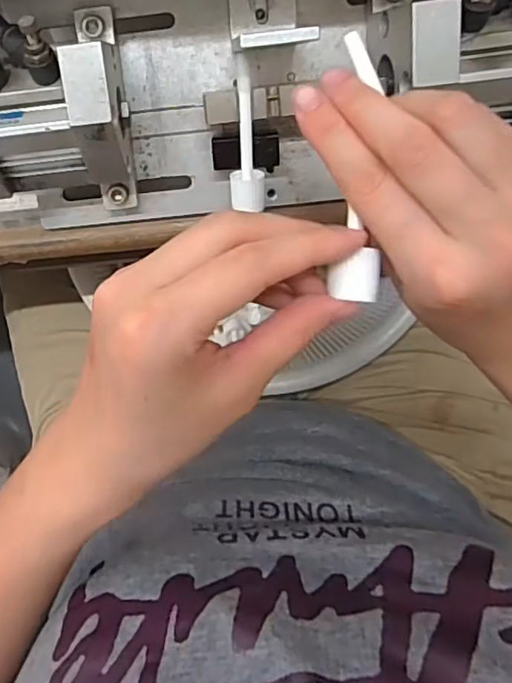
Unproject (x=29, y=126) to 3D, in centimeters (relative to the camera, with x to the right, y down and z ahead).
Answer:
(-10.7, -10.3, 24.2)

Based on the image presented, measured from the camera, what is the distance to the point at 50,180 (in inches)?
11.10

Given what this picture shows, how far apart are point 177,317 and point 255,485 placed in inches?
7.18

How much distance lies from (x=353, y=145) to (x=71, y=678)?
0.222m

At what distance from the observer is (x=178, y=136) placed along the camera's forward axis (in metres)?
0.313

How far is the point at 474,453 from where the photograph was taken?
507 millimetres

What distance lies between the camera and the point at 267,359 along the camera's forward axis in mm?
213

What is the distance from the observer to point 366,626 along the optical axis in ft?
0.785

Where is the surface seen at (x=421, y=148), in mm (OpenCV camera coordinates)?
(52, -66, 190)

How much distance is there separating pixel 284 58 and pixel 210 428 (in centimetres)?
21.1

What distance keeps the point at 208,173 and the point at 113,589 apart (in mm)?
216

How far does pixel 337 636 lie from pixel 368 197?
157 millimetres

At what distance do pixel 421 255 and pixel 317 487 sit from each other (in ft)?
0.578

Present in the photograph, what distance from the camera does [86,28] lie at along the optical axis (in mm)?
265

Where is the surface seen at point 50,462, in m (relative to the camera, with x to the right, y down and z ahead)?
(-0.083, 0.044, 0.229)

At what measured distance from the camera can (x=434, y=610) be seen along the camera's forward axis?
25.3 cm

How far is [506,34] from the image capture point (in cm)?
25.4

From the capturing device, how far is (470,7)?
243 mm
